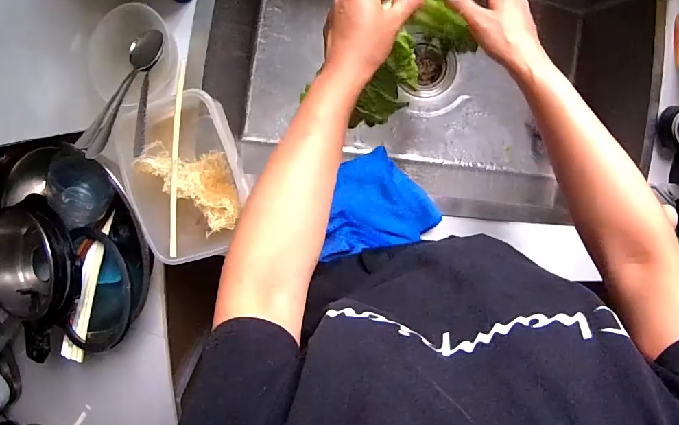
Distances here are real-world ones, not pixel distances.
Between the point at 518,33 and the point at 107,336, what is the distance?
554 mm

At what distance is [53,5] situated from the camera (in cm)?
34.1

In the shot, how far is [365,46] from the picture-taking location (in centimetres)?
34.2

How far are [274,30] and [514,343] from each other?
1.905 feet

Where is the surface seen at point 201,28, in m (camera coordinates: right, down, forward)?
(-0.166, -0.207, 0.439)

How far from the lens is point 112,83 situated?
1.365ft

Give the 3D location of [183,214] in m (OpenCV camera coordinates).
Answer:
(-0.193, 0.007, 0.501)

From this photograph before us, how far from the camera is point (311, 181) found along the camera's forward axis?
34.2 centimetres

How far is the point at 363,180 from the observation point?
477 millimetres

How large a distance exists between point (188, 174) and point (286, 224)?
0.16 m

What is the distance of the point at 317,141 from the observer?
13.35 inches

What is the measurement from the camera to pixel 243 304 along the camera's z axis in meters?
0.30

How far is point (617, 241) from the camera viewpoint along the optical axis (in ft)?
0.92

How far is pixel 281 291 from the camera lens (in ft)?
1.05

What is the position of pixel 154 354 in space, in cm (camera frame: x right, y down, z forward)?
(-26.9, 20.9, 54.6)
